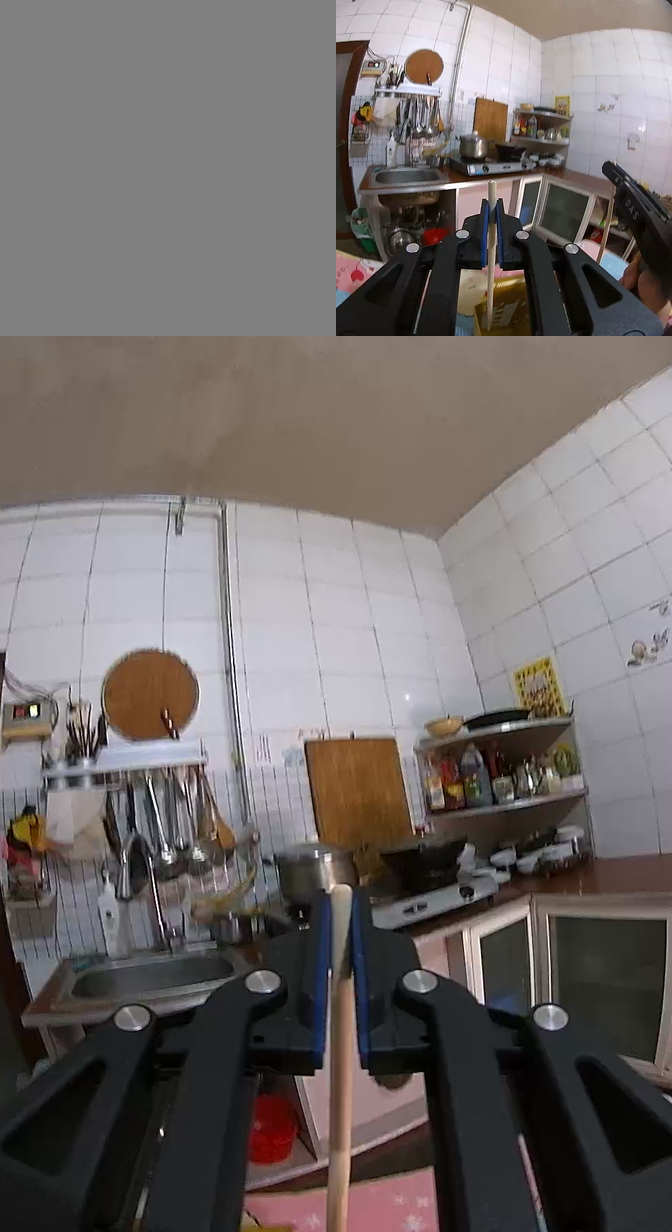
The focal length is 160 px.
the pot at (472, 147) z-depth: 120 cm
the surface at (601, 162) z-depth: 160 cm
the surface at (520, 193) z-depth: 139 cm
